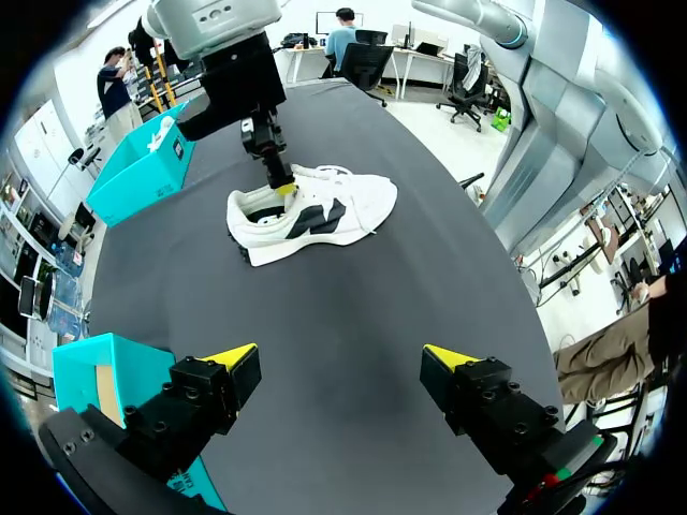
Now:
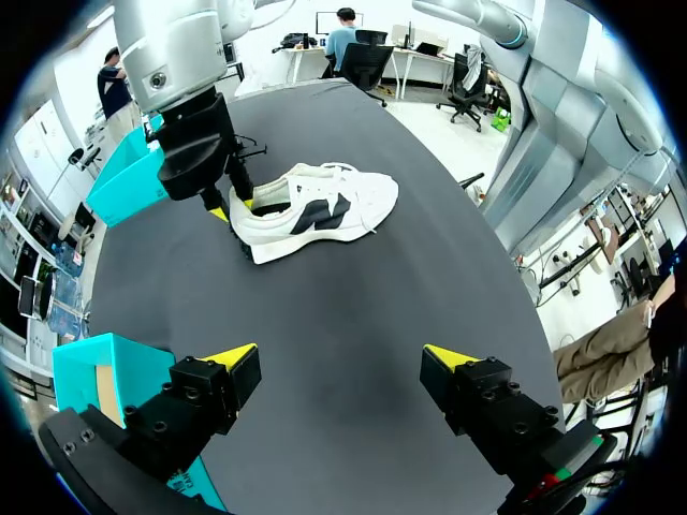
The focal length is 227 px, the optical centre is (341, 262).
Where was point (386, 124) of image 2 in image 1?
[387, 125]
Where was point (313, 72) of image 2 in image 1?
[314, 72]
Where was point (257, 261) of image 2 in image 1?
[254, 263]
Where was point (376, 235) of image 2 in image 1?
[375, 236]
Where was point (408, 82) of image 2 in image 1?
[408, 82]
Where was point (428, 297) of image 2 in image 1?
[428, 298]
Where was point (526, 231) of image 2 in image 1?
[526, 231]
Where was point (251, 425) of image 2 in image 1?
[251, 424]
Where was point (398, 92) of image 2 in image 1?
[398, 92]
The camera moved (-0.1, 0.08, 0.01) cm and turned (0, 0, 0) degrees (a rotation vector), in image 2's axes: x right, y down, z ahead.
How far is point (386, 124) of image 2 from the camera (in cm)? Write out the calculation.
Match in image 1: (387, 125)
Lens distortion: too large to triangulate
Depth by eye ~ 58.8 cm
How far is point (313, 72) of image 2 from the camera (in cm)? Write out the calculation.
Match in image 1: (314, 72)
Lens distortion: too large to triangulate
Depth by eye ~ 227.9 cm
